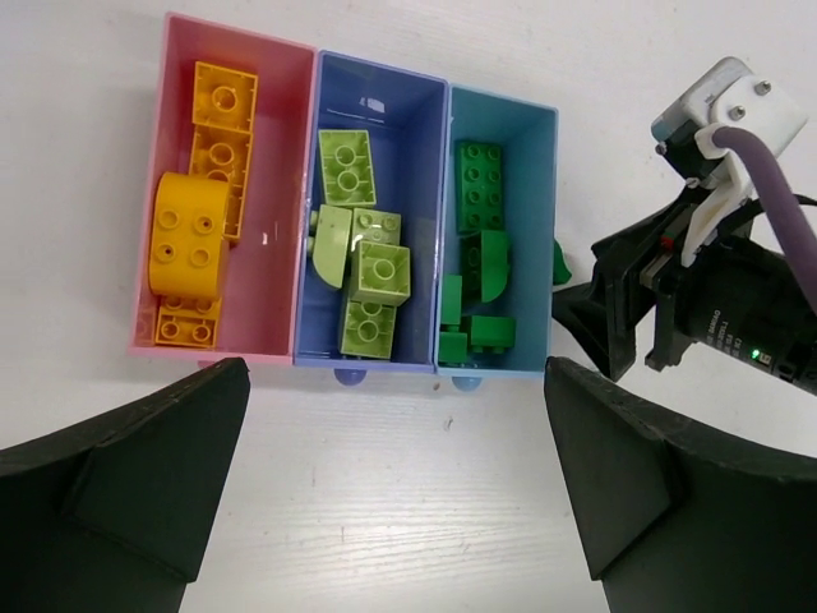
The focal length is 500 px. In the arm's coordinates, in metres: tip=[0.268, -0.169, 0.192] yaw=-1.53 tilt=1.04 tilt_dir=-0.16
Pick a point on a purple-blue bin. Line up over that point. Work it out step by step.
Purple-blue bin: pixel (415, 166)
Where the gripper would land: (331, 369)
Gap right in the picture: about 0.056 m
Gap up in the picture: about 0.126 m
Picture right, in the arm's axes = (cos(yaw), sin(yaw)) = (cos(-1.53), sin(-1.53)) = (0.041, -0.999)
Picture up, in the arm's axes = (-sin(yaw), cos(yaw)) = (0.999, 0.041)
Move = gap right * picture right + gap up * picture up = 0.056 * (0.041, -0.999) + 0.126 * (0.999, 0.041) = (0.128, -0.051) m
Target = tip + move = (0.268, -0.169) + (0.128, -0.051) = (0.396, -0.220) m
Length of the move = sqrt(0.128^2 + (-0.051)^2) = 0.138 m
Lined up to begin with (within 0.02 m)? 0.138 >= 0.02, so no
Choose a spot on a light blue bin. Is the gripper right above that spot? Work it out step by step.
Light blue bin: pixel (530, 192)
Where the gripper would land: (331, 369)
Gap right in the picture: about 0.133 m
Gap up in the picture: about 0.115 m
Picture right, in the arm's axes = (cos(yaw), sin(yaw)) = (cos(-1.53), sin(-1.53)) = (0.041, -0.999)
Picture up, in the arm's axes = (-sin(yaw), cos(yaw)) = (0.999, 0.041)
Move = gap right * picture right + gap up * picture up = 0.133 * (0.041, -0.999) + 0.115 * (0.999, 0.041) = (0.120, -0.128) m
Target = tip + move = (0.268, -0.169) + (0.120, -0.128) = (0.388, -0.297) m
Length of the move = sqrt(0.120^2 + (-0.128)^2) = 0.175 m
Lined up (within 0.02 m)? 0.175 >= 0.02, so no
